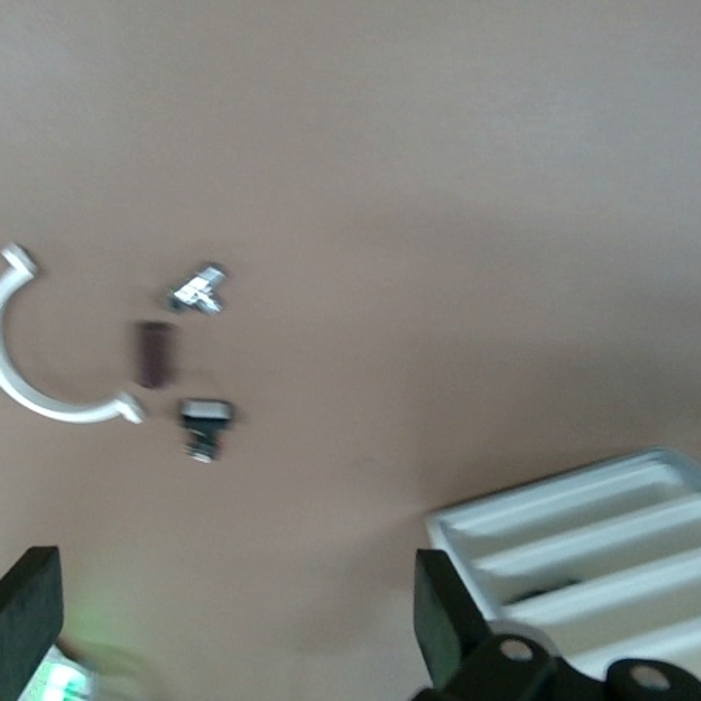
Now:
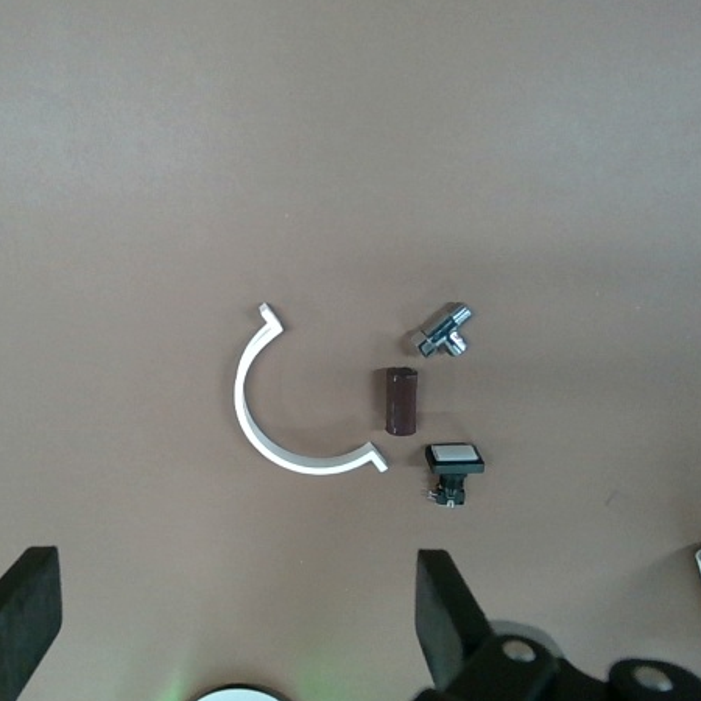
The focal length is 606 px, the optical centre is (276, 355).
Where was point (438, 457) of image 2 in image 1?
[190, 412]
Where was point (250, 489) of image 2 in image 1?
[6, 430]
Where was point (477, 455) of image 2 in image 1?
[230, 413]
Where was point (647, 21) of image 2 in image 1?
[401, 4]
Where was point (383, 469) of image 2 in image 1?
[137, 421]
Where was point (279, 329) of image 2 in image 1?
[32, 273]
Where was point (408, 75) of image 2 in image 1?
[164, 26]
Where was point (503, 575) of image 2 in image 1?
[257, 527]
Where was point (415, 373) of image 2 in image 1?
[170, 328]
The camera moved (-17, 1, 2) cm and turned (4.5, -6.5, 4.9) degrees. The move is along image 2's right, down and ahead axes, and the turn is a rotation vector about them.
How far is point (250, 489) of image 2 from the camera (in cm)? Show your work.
Match in image 1: (6, 430)
Lens distortion: small
Corrected for the turn = (6, 430) rotated by (-4.5, 6.5, -4.9) degrees = (91, 494)
Disparity in x = 91 - 250 = -159 px
Pixels from centre = 91 - 276 = -185 px
Depth = (focal length · move right - pixels from centre · move ahead) / disparity = (606 · (-17) - (-185) · 2) / (-159) = (-10302 - (-370)) / (-159) = -9932 / (-159) = 62.5 cm
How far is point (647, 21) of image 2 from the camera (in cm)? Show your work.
Match in image 1: (401, 4)
Lens distortion: small
Corrected for the turn = (401, 4) rotated by (-4.5, 6.5, -4.9) degrees = (439, 45)
Disparity in x = 439 - 647 = -208 px
Pixels from centre = 439 - 276 = 163 px
Depth = (focal length · move right - pixels from centre · move ahead) / disparity = (606 · (-17) - 163 · 2) / (-208) = (-10302 - 326) / (-208) = -10628 / (-208) = 51.1 cm
